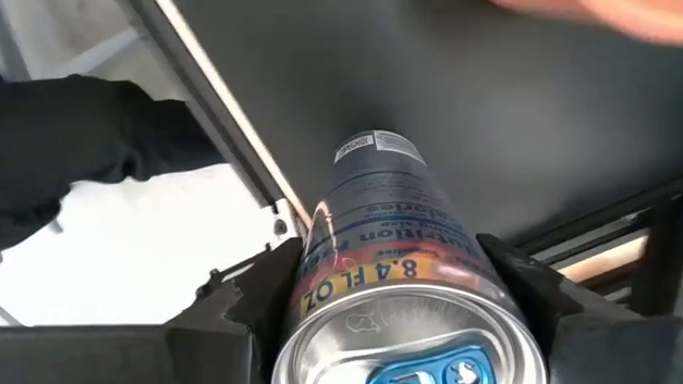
the can at 391,274 distance from lens: 66mm
depth to point 28,63: 1071mm
Euclidean point 28,63–the can at 391,274: 1439mm
point 370,305 z-depth: 64mm
point 348,366 observed depth: 67mm
spatial distance point 88,174 to point 411,368: 651mm
camera depth of point 179,32: 212mm
